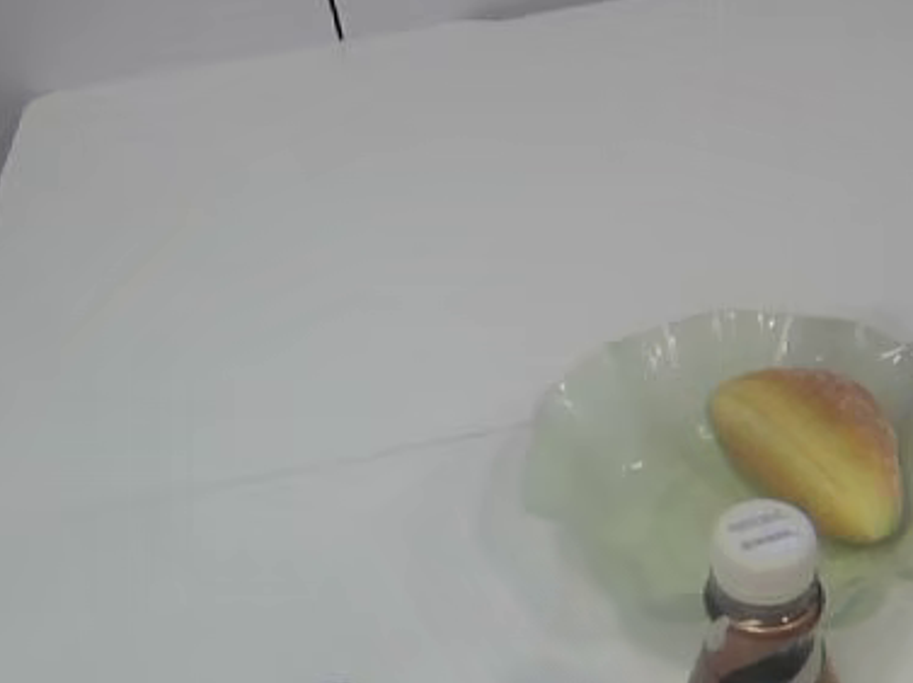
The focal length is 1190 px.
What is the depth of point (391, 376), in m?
0.715
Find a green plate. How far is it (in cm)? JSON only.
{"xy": [630, 471], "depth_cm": 60.9}
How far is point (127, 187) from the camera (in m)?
0.945
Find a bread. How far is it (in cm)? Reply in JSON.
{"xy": [802, 429], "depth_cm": 54.9}
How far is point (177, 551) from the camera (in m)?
0.627
